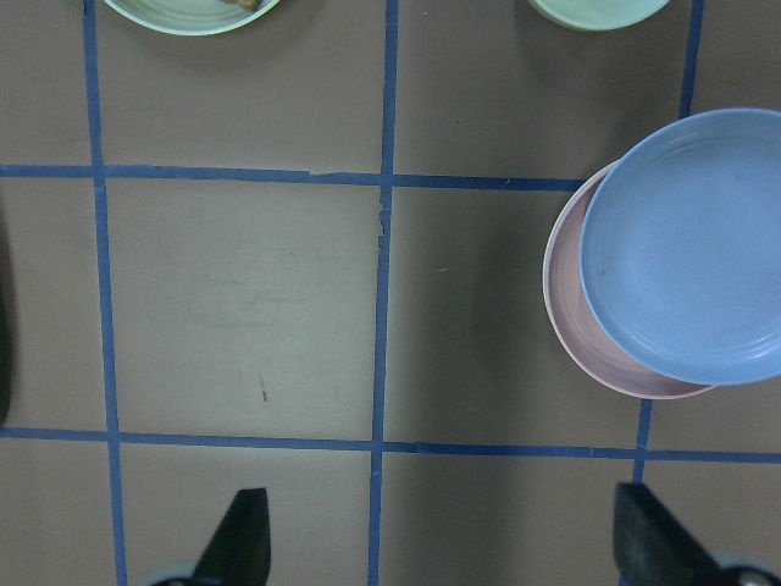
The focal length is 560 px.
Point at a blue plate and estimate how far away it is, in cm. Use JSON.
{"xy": [681, 235], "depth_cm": 46.7}
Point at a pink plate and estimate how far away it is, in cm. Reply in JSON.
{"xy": [583, 341], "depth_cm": 49.1}
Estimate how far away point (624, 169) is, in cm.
43.9
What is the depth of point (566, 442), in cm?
52.2
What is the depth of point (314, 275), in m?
0.49
